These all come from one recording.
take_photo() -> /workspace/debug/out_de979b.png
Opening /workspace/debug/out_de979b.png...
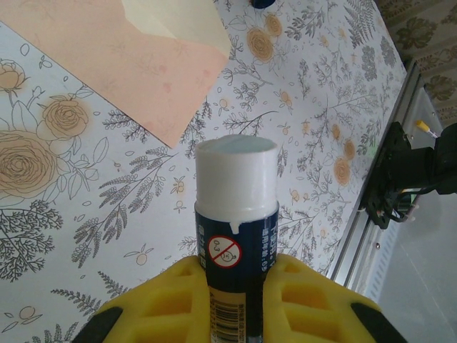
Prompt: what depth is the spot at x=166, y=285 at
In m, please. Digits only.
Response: 0.074

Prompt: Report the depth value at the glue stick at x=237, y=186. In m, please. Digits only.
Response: 0.069

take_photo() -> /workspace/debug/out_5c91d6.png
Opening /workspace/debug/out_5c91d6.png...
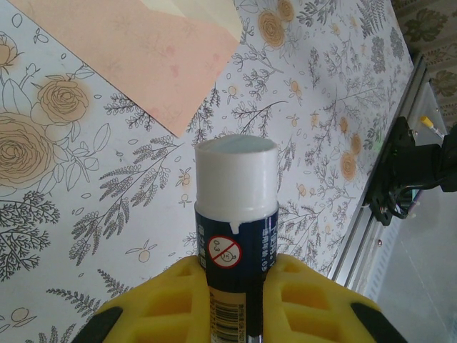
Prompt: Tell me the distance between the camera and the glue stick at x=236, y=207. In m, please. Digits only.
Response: 0.071

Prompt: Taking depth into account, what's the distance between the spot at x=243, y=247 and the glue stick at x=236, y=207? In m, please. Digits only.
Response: 0.011

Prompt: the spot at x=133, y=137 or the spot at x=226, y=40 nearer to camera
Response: spot at x=133, y=137

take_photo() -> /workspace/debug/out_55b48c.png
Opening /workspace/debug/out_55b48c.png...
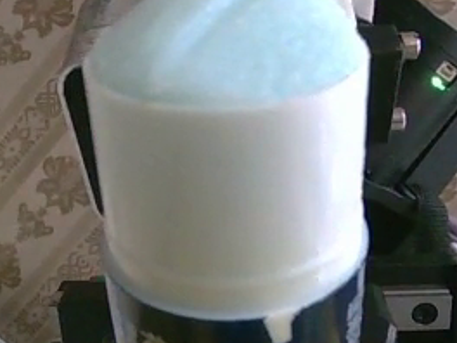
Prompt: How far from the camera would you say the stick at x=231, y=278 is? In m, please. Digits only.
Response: 0.055

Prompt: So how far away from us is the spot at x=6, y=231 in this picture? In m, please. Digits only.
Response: 0.765

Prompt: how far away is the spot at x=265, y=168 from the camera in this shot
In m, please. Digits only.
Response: 0.052

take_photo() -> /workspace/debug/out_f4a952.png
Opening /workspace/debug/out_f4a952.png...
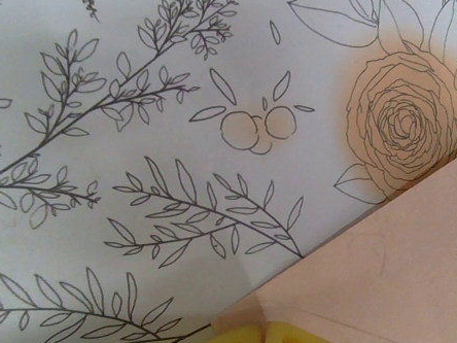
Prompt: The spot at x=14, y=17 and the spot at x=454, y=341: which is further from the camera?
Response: spot at x=454, y=341

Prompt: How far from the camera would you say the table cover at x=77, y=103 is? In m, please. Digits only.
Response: 0.086

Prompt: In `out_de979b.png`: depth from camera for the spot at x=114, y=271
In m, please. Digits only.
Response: 0.198

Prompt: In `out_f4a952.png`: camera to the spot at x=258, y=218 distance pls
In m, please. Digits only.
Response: 0.095

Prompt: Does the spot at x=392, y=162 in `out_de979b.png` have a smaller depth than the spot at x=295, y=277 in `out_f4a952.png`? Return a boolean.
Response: false

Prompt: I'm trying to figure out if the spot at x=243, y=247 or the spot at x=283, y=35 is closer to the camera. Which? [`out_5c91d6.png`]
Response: spot at x=243, y=247

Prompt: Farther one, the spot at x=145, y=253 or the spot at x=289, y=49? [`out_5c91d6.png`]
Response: spot at x=289, y=49

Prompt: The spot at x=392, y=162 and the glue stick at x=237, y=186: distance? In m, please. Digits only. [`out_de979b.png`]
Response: 0.450

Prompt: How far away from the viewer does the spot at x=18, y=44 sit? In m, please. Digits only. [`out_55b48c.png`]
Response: 0.721

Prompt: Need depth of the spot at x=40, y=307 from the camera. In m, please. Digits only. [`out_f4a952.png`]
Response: 0.082

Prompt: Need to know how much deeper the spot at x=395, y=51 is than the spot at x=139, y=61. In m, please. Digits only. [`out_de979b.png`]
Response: 0.328

